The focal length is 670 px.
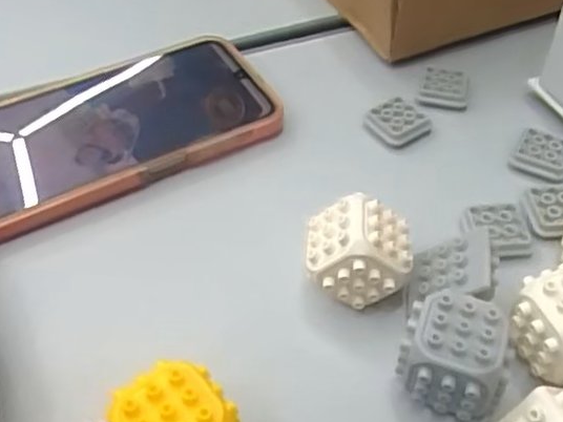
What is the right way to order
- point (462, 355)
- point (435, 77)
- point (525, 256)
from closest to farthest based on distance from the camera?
point (462, 355) → point (525, 256) → point (435, 77)

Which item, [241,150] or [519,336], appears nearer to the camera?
[519,336]

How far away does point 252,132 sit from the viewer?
0.329 meters

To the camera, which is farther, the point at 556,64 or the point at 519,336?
the point at 556,64

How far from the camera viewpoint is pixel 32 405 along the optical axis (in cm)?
25.5

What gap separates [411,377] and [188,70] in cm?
20.9

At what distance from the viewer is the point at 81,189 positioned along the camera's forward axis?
305 millimetres

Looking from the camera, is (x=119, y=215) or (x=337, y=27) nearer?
(x=119, y=215)

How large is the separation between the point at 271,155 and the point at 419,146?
74 millimetres

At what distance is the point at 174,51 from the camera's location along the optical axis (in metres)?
0.367

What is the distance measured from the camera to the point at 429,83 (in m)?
0.354

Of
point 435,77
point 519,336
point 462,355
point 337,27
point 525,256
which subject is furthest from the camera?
point 337,27

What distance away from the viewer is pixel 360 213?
0.253 meters

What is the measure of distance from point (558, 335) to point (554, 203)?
0.086m

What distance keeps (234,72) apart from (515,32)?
17.2 cm

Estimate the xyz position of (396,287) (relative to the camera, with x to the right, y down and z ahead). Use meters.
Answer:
(0.044, 0.029, 0.254)

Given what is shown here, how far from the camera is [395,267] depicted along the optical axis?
250 millimetres

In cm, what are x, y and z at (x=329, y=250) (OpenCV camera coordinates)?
(1.8, 1.5, 25.3)

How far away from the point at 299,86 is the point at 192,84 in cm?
6.2

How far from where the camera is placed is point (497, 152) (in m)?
0.323

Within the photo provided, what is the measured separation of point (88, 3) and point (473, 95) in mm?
772

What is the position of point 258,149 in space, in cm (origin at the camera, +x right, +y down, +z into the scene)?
(-1.1, -3.1, 33.3)

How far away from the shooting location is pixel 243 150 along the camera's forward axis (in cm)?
33.2
